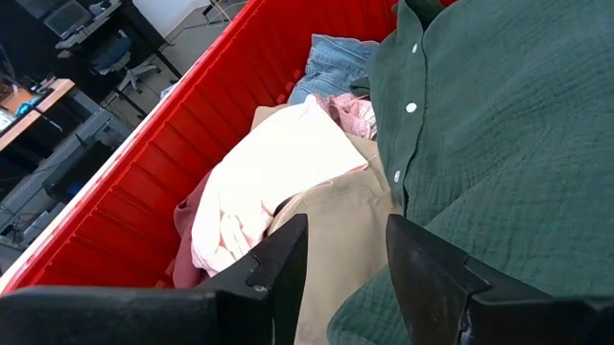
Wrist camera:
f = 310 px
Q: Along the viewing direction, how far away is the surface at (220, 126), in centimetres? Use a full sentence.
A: The surface at (220, 126) appears at a camera distance of 45.0 centimetres.
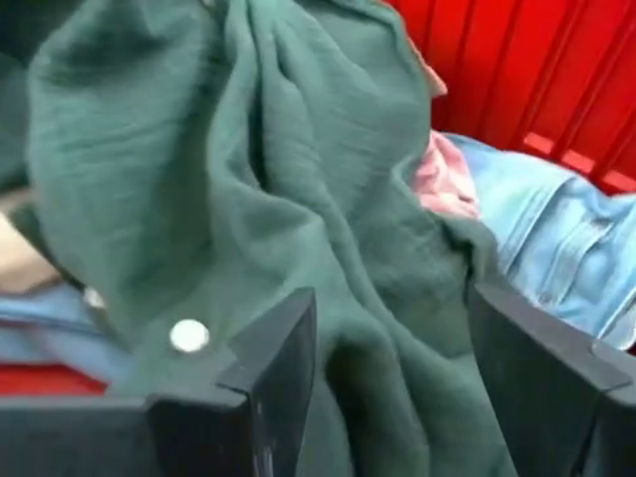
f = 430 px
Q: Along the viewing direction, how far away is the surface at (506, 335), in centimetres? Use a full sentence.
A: The surface at (506, 335) appears at a camera distance of 8.3 centimetres.
